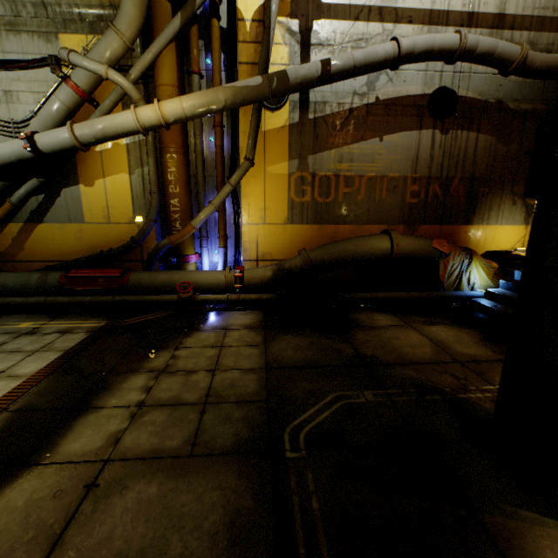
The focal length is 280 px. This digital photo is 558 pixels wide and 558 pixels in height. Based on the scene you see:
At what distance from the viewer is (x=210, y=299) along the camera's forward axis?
6.71m

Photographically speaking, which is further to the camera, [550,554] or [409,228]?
[409,228]

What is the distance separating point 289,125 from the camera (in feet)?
24.7

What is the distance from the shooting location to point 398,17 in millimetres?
7164

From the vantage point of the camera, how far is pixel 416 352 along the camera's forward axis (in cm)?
462

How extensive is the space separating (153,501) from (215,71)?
8.69 metres

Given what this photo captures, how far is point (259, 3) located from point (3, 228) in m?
8.92

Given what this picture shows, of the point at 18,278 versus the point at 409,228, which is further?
the point at 409,228

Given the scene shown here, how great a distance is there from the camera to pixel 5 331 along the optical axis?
17.5 feet

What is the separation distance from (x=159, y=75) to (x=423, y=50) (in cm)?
624

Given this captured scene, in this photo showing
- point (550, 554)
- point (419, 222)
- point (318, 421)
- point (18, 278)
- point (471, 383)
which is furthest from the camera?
point (419, 222)

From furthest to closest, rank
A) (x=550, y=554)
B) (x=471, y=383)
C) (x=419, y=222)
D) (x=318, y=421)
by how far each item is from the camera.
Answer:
(x=419, y=222) → (x=471, y=383) → (x=318, y=421) → (x=550, y=554)

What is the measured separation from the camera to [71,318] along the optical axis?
19.8 feet

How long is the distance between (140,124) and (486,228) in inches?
391

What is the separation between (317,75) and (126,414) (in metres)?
7.32

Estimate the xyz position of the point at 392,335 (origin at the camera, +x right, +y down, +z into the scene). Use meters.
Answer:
(2.16, 1.07, 5.30)

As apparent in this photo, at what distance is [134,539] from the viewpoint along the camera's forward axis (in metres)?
1.94

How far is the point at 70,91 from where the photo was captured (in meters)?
6.38

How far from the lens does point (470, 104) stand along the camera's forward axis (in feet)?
25.4

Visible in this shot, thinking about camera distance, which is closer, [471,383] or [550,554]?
[550,554]

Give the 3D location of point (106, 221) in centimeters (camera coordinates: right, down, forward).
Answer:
(-478, -159, 775)

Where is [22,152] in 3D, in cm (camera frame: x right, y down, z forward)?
(-568, -280, 617)

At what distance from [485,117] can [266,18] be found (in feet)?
21.1
